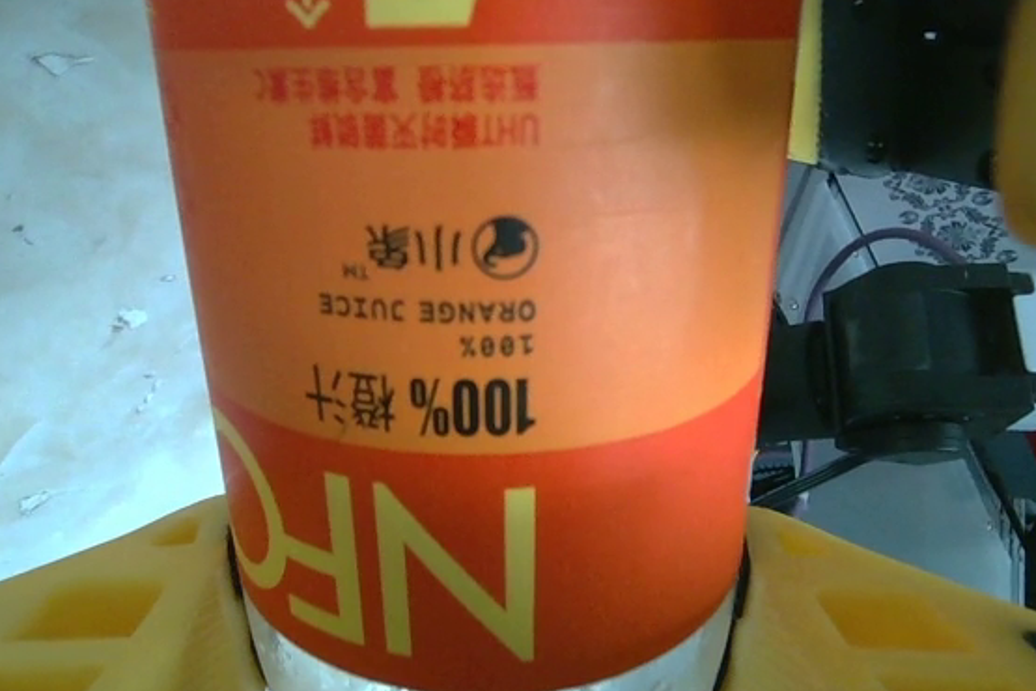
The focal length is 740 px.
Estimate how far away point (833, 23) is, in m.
0.127
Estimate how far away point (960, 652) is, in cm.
6.1
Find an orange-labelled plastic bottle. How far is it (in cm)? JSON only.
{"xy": [480, 200], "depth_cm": 4.8}
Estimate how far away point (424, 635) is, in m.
0.061
